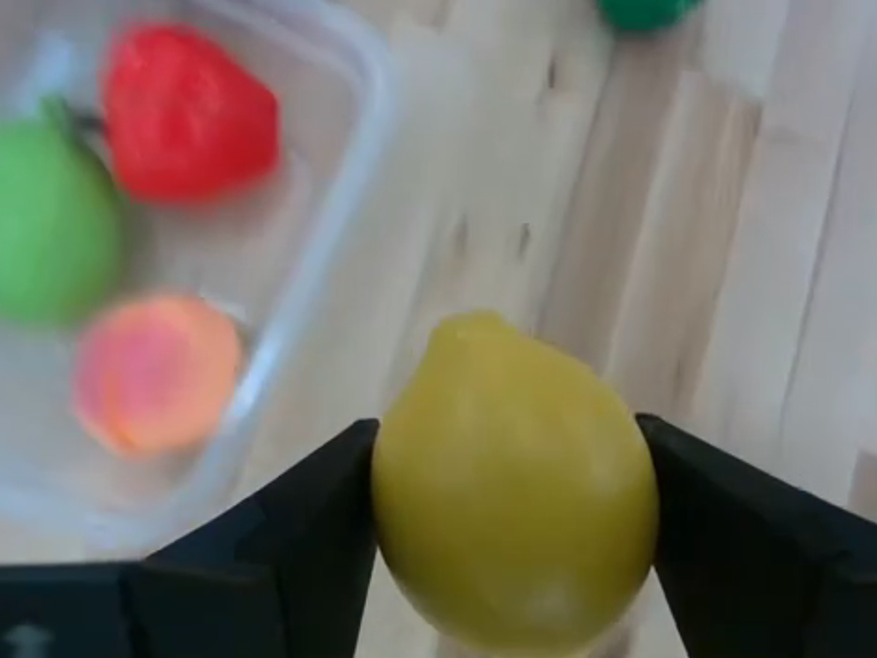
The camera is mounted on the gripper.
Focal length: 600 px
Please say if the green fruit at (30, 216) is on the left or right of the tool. For the green fruit at (30, 216), it's left.
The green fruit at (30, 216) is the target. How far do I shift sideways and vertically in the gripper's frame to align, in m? The sideways and vertical offset from the gripper's axis to the green fruit at (30, 216) is 0.138 m left and 0.029 m up.
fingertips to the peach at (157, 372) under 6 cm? No.
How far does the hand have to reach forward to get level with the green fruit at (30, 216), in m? The green fruit at (30, 216): 0.088 m.
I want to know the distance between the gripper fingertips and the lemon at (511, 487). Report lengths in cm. The fingertips are 3.1 cm from the lemon at (511, 487).
